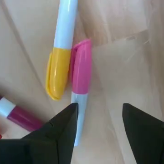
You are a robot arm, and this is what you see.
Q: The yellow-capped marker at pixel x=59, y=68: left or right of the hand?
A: left
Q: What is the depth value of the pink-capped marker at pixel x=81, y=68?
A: approximately 4.1 inches
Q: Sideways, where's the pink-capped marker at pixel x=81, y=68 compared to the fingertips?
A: left 0.5 inches
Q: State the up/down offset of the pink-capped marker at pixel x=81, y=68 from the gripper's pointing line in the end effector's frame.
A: up 1.1 inches
